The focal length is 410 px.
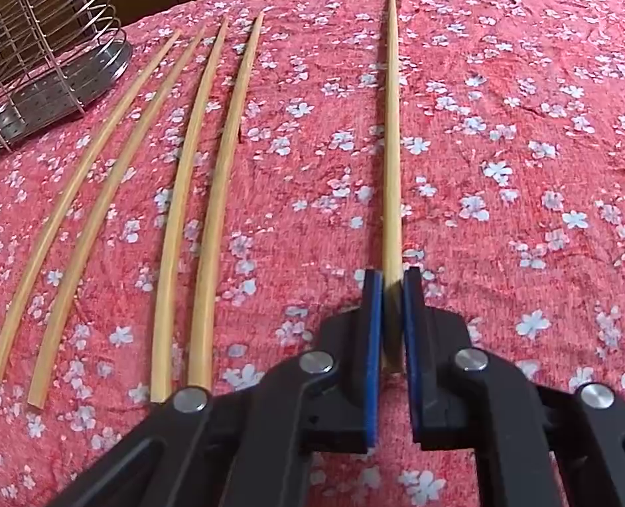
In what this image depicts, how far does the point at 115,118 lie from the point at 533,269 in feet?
0.751

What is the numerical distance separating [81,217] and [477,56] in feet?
0.744

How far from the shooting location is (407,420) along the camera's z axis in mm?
108

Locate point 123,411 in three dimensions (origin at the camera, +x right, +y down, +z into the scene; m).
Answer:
(-0.067, 0.056, 0.124)

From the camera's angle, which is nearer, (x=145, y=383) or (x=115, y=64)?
(x=145, y=383)

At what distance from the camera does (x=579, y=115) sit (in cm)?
15.4

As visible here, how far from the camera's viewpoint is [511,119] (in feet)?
0.525

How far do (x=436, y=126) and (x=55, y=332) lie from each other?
187 millimetres

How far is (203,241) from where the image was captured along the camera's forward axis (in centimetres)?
15.0

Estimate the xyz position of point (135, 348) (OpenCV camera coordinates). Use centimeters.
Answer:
(-6.5, 3.6, 13.6)

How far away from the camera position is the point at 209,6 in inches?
11.32

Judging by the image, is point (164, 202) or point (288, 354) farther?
point (164, 202)

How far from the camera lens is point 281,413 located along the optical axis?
2.73 inches

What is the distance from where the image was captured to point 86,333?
144 millimetres

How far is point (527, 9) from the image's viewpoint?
0.221 meters

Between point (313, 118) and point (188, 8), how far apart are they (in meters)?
0.221

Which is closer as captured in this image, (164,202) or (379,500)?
(379,500)

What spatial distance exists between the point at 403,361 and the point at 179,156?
140mm

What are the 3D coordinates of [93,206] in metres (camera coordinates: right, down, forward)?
(-0.105, -0.018, 0.174)

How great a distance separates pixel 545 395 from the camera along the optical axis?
2.74 inches

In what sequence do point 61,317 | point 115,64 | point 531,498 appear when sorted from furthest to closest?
point 115,64 → point 61,317 → point 531,498

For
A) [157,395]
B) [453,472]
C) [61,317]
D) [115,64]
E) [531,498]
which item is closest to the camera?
[531,498]
